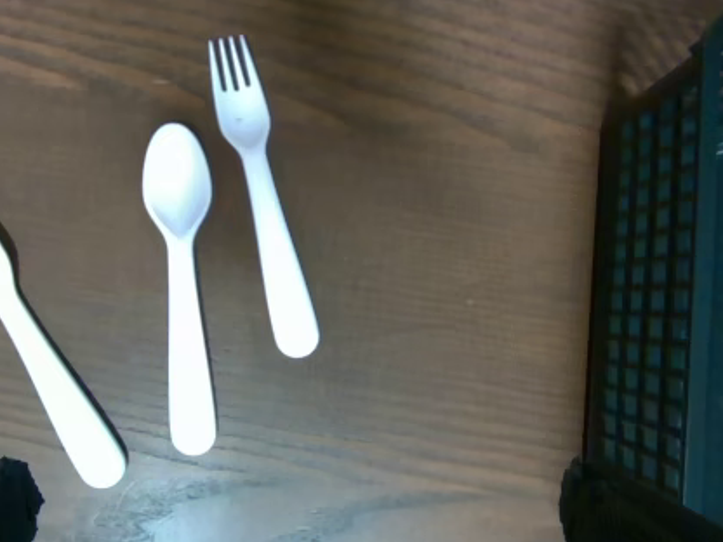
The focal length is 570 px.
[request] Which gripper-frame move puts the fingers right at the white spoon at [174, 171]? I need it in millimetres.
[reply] left by 57 mm, then up by 4 mm, then forward by 201 mm
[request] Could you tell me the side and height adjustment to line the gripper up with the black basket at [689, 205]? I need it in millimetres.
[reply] right by 161 mm, then up by 4 mm
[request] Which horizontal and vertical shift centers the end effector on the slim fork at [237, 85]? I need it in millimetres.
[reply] left by 28 mm, then up by 41 mm
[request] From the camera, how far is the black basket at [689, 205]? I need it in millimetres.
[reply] 227 mm
